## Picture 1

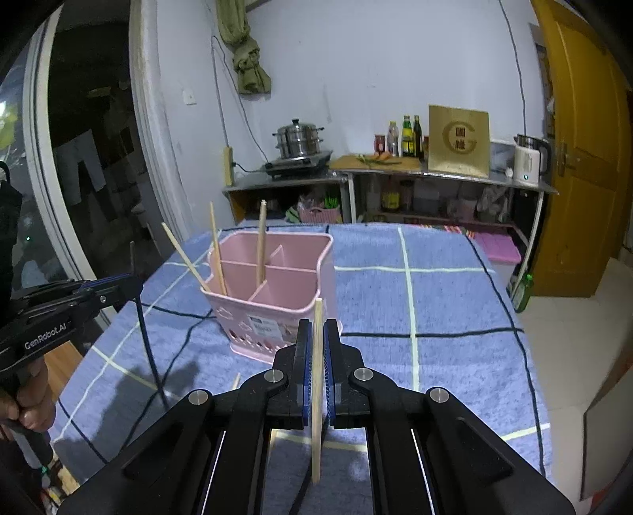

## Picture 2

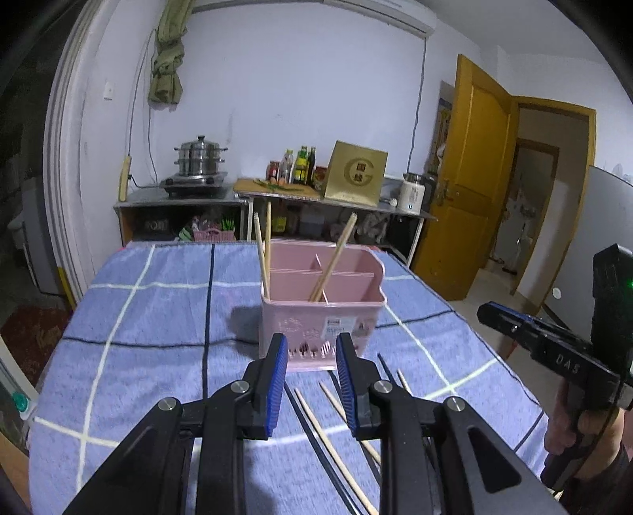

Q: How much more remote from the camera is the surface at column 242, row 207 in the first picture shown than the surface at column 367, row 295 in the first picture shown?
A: 1.084 m.
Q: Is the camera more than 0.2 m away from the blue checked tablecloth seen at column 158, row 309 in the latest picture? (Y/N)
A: Y.
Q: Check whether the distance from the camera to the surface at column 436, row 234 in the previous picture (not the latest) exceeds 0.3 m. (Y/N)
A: Y.
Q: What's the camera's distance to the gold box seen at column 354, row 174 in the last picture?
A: 1.154 m.
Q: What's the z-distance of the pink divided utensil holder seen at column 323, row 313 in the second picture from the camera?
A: 0.265 m.
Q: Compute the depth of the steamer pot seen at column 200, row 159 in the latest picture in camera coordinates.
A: 1.065 m.
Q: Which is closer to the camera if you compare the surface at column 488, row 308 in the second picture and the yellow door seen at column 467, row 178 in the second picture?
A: The surface at column 488, row 308 in the second picture.
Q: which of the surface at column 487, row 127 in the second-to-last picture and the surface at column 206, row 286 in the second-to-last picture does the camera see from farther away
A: The surface at column 487, row 127 in the second-to-last picture.
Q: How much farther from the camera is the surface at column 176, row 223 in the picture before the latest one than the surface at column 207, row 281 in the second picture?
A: 0.717 m.
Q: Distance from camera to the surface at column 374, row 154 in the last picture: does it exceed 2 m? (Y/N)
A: N.
